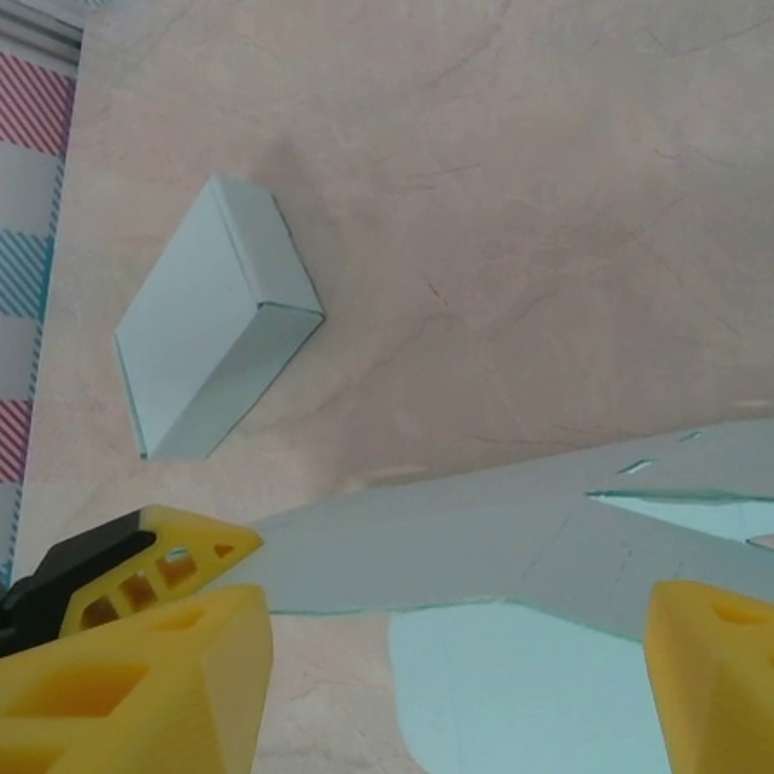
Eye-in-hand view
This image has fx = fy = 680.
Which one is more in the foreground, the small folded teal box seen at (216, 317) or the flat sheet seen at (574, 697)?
flat sheet
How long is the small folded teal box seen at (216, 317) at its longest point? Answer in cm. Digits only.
17.0
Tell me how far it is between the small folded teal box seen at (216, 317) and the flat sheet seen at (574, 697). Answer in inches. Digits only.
10.3
